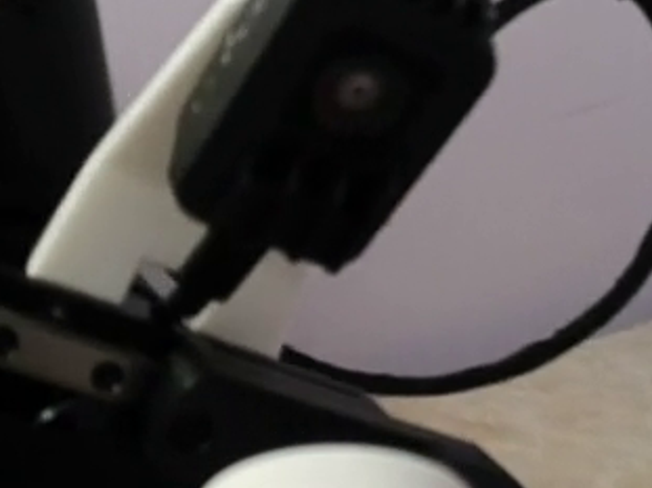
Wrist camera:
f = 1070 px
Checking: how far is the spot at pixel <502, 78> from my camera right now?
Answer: 0.831 metres.
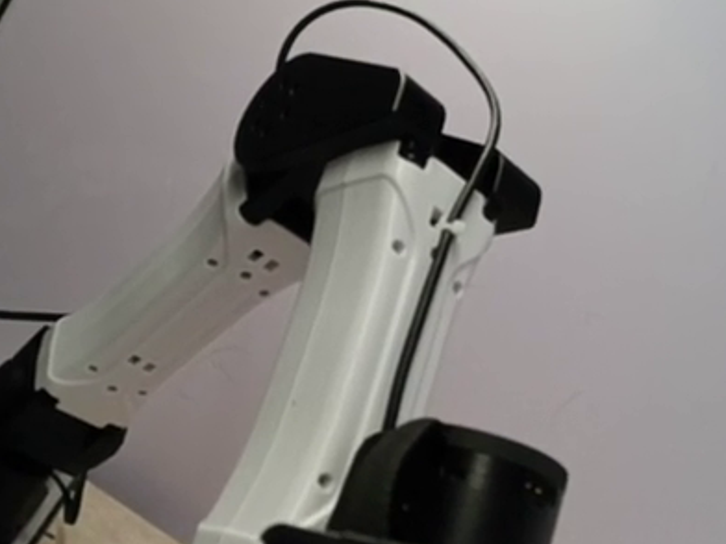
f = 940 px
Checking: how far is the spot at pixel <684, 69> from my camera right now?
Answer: 0.804 metres.
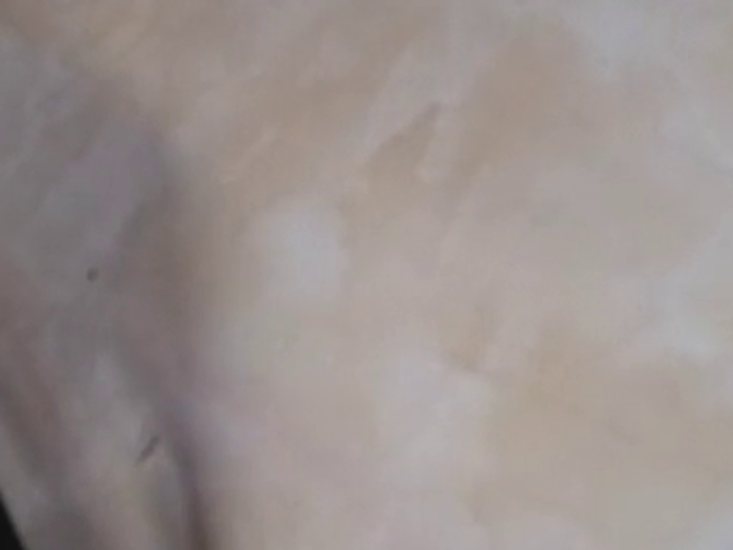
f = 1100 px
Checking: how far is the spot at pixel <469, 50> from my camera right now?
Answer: 0.150 metres.
